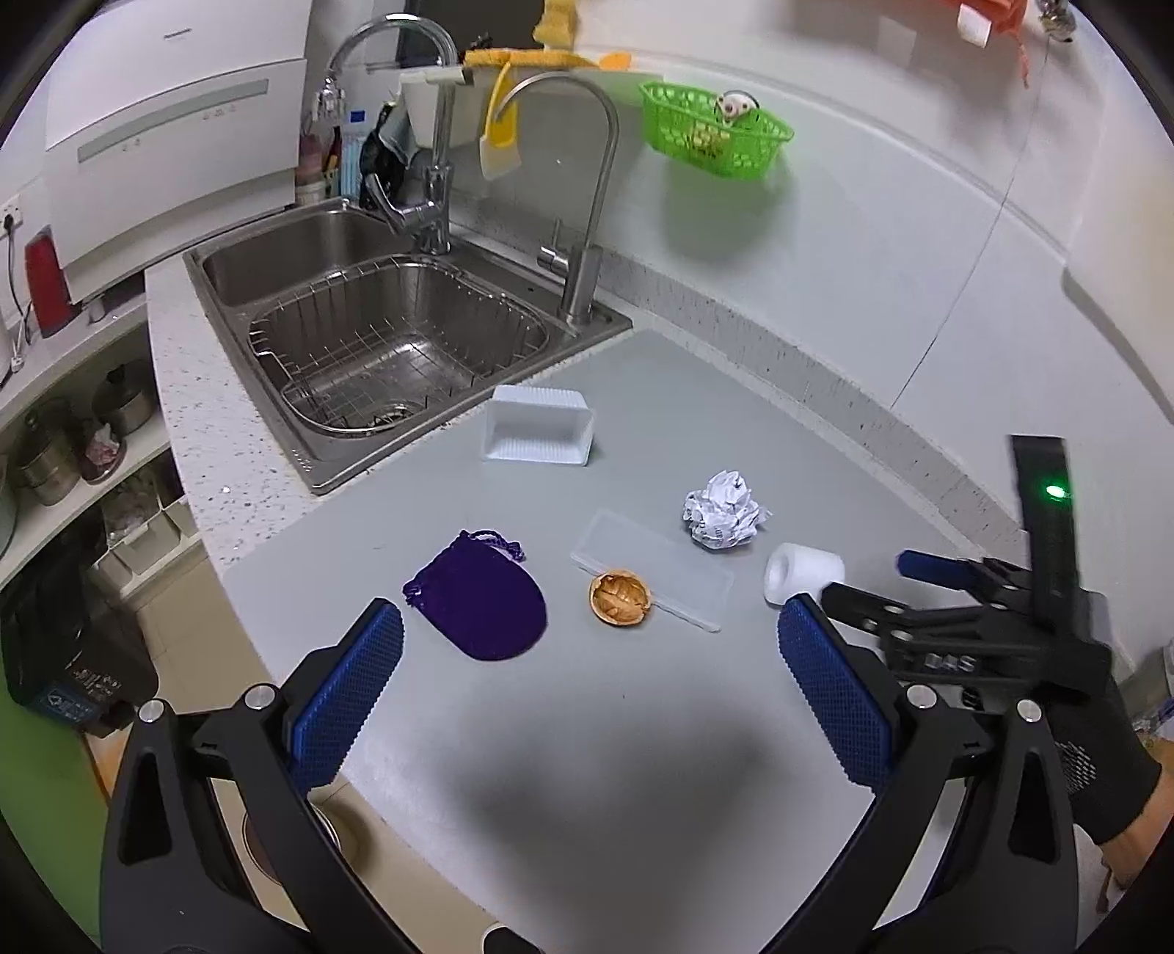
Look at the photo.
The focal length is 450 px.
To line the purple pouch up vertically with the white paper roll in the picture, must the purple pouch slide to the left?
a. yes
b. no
b
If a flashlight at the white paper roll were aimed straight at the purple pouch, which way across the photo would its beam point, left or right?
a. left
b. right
a
